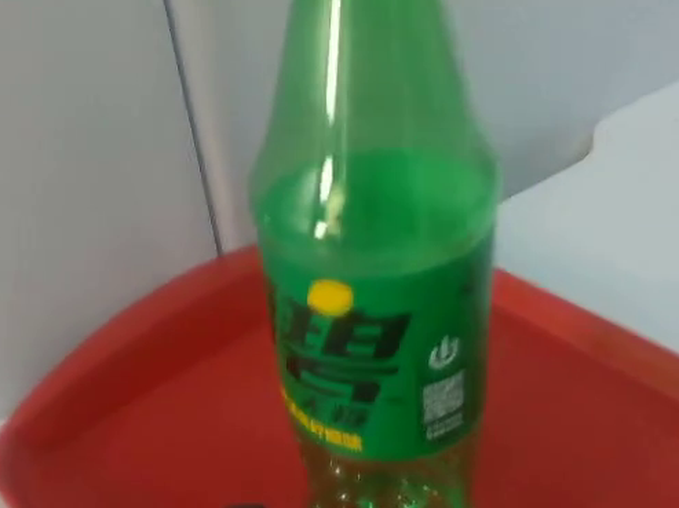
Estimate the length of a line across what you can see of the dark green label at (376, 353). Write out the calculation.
True span ≈ 5.5 cm
Opposite edges: (278, 361), (485, 345)
Span in the image = sqrt((485 - 278)^2 + (361 - 345)^2) = 208 px
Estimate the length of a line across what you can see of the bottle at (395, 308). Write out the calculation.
True span ≈ 5.5 cm
Opposite edges: (272, 308), (488, 308)
Span in the image = 488 - 272 = 216 px
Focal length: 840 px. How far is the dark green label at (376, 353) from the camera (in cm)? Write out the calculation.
Distance = focal length * true span / span in the image = 840 * 5.5 / 208 = 22.2 cm
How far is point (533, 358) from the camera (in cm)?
39.3
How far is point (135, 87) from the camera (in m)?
0.36
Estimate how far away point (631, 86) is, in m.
0.57
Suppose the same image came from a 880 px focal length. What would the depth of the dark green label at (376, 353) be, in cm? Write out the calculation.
Distance = focal length * true span / span in the image = 880 * 5.5 / 208 = 23.3 cm
